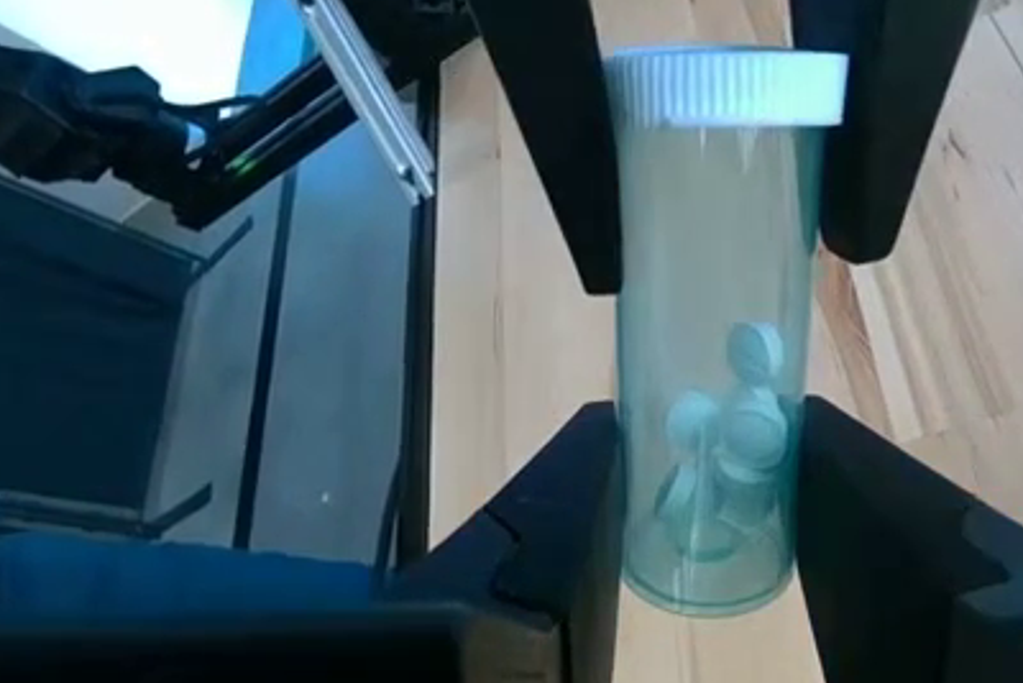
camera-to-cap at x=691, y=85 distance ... 0.081 m
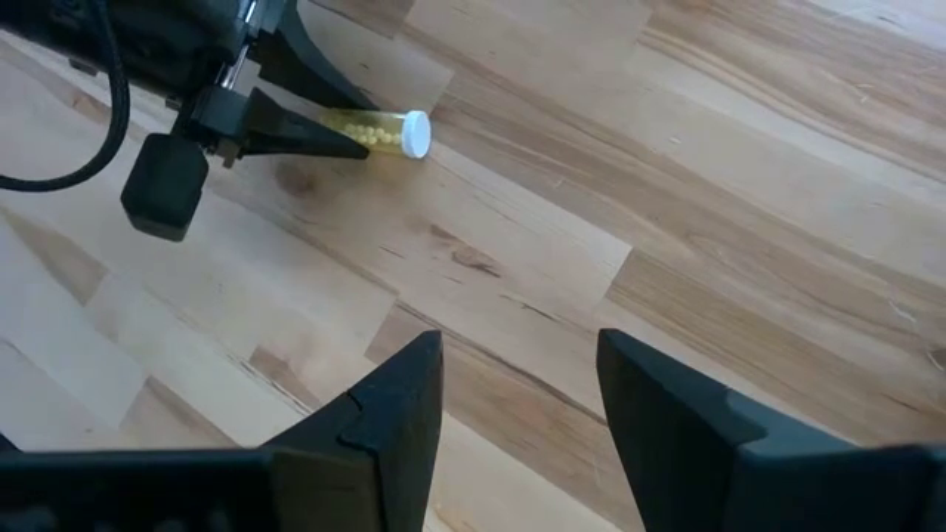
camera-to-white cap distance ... 0.277 m
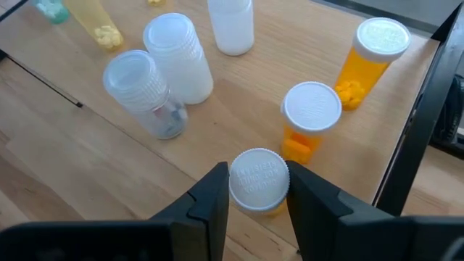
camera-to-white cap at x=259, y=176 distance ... 0.096 m
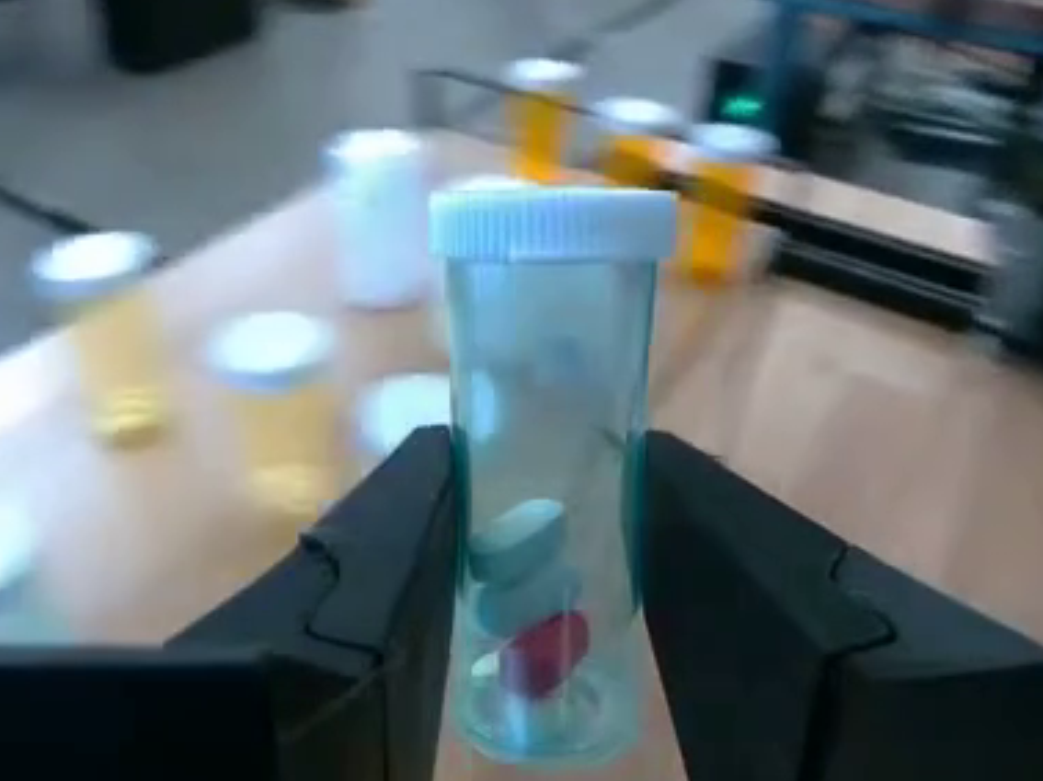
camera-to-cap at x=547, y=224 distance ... 0.089 m
